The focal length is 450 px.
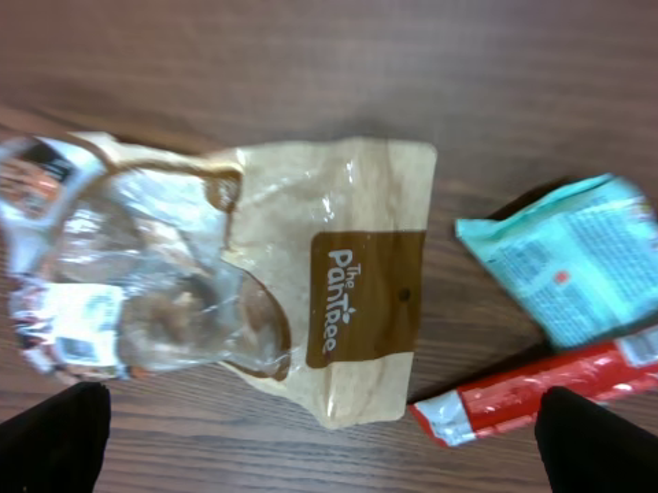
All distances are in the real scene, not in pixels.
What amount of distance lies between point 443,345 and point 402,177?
0.097 metres

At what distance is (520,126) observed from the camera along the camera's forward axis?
0.721 feet

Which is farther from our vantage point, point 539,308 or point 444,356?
point 444,356

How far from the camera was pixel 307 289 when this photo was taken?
0.703 ft

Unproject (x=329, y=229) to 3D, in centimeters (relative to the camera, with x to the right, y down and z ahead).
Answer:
(0.0, -0.8, 21.1)

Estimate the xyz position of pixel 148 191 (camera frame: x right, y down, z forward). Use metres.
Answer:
(-0.092, -0.028, 0.225)

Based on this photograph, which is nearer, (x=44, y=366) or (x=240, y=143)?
(x=240, y=143)

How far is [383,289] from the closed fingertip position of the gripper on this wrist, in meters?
0.137

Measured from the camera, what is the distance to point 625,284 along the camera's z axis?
21.2cm

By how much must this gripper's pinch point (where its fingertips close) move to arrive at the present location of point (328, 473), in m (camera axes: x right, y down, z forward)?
(0.000, 0.106, 0.180)

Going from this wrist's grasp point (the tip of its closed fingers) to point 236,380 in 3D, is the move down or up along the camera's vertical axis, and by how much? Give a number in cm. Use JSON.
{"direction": "down", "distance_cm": 4.6}

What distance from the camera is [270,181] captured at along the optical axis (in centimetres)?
21.8

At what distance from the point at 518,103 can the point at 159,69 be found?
18.2 centimetres

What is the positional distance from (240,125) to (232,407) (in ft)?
0.547

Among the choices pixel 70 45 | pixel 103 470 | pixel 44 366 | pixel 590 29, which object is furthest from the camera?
pixel 103 470

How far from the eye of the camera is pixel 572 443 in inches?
3.21

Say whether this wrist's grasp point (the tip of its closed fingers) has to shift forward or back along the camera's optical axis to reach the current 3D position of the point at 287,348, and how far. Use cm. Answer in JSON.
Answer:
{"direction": "forward", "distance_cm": 12.3}

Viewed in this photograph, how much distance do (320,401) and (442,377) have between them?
2.85 inches

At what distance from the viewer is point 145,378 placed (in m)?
0.271

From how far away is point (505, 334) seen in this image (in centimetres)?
24.5

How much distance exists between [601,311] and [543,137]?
9.0cm

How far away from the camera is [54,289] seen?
0.230 m

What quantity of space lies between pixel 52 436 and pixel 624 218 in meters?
0.214

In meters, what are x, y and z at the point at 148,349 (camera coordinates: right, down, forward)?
(-0.095, 0.054, 0.232)

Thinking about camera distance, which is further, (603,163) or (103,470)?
(103,470)

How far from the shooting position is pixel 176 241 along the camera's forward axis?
23.1 centimetres

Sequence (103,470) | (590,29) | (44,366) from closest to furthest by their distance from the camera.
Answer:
1. (590,29)
2. (44,366)
3. (103,470)
